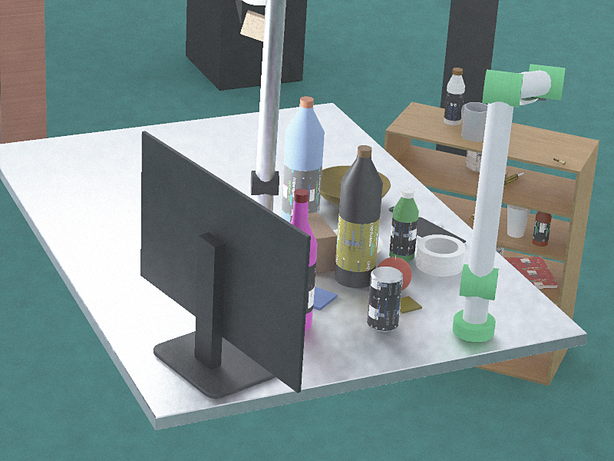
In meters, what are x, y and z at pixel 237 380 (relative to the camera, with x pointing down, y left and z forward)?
(0.289, 0.134, 3.166)

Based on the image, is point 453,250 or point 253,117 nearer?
point 453,250

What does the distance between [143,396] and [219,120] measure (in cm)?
131.7

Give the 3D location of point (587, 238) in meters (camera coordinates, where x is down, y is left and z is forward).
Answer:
(0.029, -0.997, 5.837)

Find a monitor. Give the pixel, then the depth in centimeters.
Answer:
(222, 276), 311.5 centimeters

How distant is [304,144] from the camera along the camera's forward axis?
3.648 meters

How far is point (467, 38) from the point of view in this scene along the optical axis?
5.903 metres

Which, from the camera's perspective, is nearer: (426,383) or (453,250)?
(453,250)

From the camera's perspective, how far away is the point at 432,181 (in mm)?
4845

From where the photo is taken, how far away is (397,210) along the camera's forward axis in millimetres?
3608

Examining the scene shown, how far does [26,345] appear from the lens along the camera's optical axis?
4.997 meters

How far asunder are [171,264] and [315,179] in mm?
551

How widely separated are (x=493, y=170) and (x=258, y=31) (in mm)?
968

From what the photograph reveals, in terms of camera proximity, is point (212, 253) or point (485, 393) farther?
point (485, 393)

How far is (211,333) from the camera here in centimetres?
315.9

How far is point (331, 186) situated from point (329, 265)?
401 mm

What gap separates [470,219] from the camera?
4937 mm

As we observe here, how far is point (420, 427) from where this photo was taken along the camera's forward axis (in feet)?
15.489
